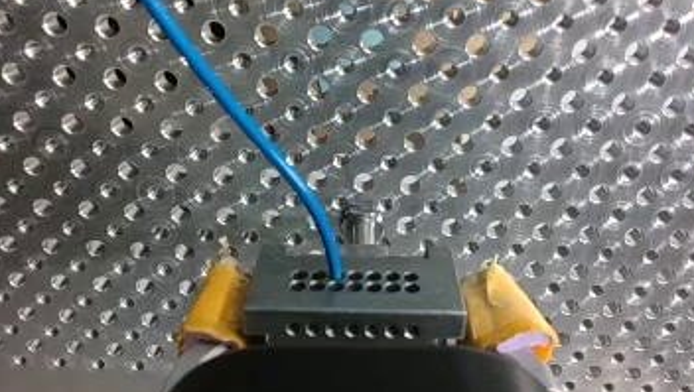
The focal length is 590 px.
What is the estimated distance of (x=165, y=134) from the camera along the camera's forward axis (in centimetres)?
24.8

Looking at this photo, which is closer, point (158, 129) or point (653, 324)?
point (158, 129)

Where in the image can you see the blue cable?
[235, 108]

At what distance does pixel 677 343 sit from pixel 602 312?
1.77 inches

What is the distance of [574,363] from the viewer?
30.0 cm

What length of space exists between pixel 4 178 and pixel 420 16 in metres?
0.189

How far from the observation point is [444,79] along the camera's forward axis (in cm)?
23.4

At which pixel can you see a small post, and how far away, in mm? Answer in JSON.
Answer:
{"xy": [355, 223], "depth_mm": 257}

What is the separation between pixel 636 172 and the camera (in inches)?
9.84

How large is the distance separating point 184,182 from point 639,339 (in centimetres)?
23.2

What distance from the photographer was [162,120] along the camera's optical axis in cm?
24.5

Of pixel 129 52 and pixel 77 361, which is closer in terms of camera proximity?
pixel 129 52

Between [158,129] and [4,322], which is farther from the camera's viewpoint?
[4,322]

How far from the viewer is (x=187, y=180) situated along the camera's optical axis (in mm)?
257

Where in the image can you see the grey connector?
(355, 290)

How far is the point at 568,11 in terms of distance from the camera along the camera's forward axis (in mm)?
220

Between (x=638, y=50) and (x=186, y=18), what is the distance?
0.563 ft

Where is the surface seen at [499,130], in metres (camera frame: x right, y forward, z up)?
(0.063, 0.243, 0.027)

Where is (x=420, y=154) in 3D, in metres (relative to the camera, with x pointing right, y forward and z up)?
(0.031, 0.249, 0.017)

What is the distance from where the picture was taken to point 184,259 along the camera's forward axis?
0.277 metres
